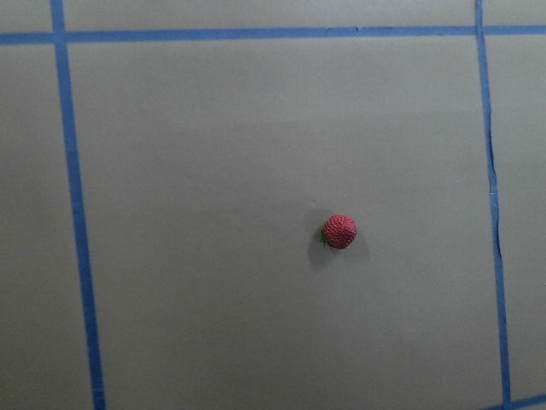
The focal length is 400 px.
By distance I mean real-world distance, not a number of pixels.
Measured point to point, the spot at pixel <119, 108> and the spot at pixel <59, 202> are 9.3 centimetres apart.
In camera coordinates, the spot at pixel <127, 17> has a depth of 33.8 centimetres.
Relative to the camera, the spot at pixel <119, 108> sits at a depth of 33.8 centimetres.
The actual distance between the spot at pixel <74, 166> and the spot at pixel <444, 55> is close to 36.4 centimetres.
